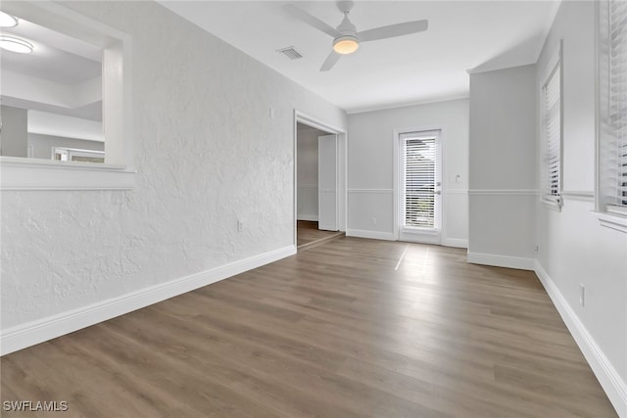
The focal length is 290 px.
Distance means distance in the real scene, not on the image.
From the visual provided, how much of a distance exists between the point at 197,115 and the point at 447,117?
162 inches

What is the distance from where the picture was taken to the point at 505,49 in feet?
10.4

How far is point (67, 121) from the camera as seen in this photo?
6496 millimetres

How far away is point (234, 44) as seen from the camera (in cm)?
312

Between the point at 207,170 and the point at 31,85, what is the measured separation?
3.60m

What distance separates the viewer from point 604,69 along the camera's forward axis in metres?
1.46

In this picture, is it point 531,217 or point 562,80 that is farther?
point 531,217

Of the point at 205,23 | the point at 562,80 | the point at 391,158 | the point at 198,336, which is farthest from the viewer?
the point at 391,158

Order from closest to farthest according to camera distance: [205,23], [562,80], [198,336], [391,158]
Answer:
[198,336] → [562,80] → [205,23] → [391,158]

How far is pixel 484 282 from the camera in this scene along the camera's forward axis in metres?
2.96

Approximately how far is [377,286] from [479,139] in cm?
240

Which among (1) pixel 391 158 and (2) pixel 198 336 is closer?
(2) pixel 198 336

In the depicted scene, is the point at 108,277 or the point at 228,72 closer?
the point at 108,277

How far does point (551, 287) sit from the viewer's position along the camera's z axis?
8.34 feet

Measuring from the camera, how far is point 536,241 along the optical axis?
11.0 feet

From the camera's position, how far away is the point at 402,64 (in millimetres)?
3576

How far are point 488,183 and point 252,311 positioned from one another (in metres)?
3.29

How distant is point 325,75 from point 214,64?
5.24ft

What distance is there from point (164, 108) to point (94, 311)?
1.69m

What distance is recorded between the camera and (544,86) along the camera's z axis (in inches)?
118

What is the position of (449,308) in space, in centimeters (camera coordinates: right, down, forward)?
(108, 80, 229)

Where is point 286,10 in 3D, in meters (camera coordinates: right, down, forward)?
(-0.23, -1.69, 2.43)

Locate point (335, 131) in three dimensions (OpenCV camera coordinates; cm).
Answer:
(43, -150, 553)
